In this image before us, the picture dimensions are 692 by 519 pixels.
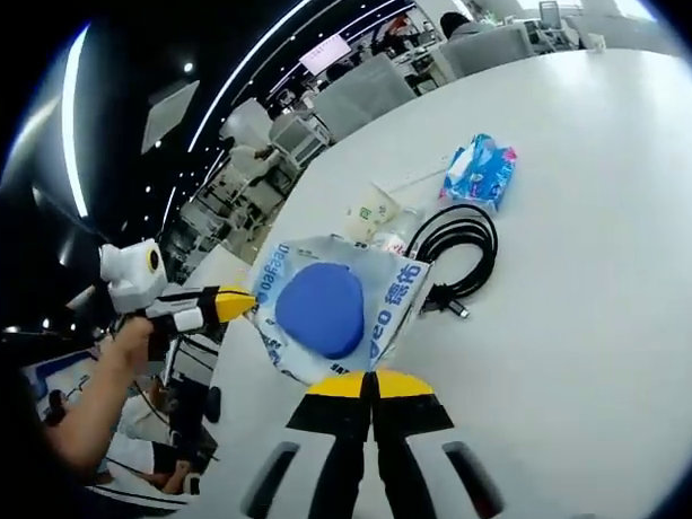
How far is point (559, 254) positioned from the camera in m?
0.174

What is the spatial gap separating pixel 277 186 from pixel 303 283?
3.963m

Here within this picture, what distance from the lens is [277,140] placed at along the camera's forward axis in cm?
278.6

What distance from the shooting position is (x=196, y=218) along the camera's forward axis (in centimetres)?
488.1

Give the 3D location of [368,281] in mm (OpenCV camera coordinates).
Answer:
(16, 16, 171)

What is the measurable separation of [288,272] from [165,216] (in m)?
6.780

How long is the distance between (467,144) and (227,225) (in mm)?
5312

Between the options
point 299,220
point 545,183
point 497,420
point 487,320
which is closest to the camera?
point 497,420

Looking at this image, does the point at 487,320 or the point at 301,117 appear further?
the point at 301,117

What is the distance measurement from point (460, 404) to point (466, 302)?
107 mm

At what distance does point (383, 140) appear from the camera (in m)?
0.675

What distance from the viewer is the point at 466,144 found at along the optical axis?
1.259 ft

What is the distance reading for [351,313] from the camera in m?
0.169

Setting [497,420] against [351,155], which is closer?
[497,420]

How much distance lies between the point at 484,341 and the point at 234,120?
566.3 cm

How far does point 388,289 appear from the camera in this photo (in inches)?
6.17

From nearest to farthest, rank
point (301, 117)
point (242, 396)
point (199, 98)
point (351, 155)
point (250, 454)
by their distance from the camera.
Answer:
point (250, 454) → point (242, 396) → point (351, 155) → point (301, 117) → point (199, 98)

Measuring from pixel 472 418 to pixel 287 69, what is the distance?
6.107 meters

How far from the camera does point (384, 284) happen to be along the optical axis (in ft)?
0.527

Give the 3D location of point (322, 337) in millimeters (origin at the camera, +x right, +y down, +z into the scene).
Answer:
(-19, 60, 176)

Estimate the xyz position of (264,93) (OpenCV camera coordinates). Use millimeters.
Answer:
(-2003, -3922, 4415)

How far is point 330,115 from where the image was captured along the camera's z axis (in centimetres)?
107.3

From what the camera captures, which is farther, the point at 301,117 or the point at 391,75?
the point at 301,117
